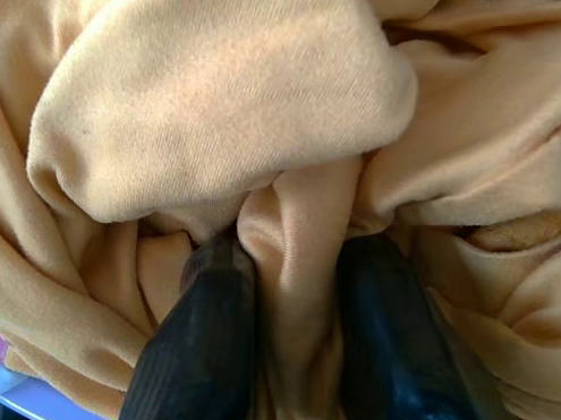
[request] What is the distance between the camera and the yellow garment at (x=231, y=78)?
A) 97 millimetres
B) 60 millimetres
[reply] B
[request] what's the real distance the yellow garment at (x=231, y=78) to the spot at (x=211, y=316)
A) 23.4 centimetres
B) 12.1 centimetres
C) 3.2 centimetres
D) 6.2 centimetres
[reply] C
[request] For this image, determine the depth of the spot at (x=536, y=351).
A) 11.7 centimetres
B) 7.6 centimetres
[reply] B
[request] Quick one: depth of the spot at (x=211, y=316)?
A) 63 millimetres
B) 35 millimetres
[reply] A
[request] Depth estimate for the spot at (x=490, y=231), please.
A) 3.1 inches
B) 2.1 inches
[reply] A
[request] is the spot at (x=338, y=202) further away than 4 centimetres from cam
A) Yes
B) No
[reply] A
